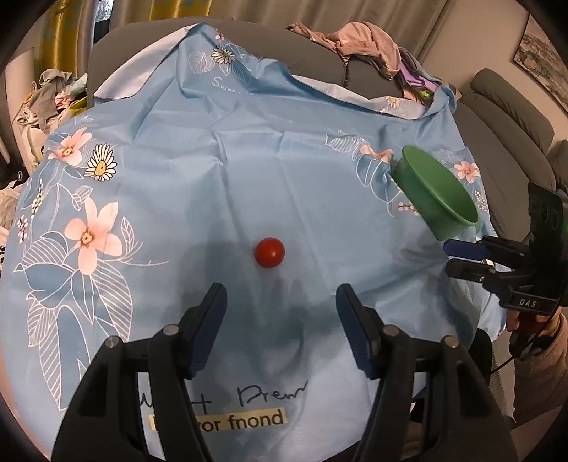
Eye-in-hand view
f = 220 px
With the gripper at the image centre, which of its sides is more likely to bump the bowl at pixel <431, 199>, right or left?
(A) right
(B) left
Answer: (A) right
Of two statements, 'the bowl at pixel <431, 199> is left of the centre' and 'the bowl at pixel <431, 199> is right of the centre', which is false, the second or the first?
(A) the second
(B) the first
Answer: (B) the first
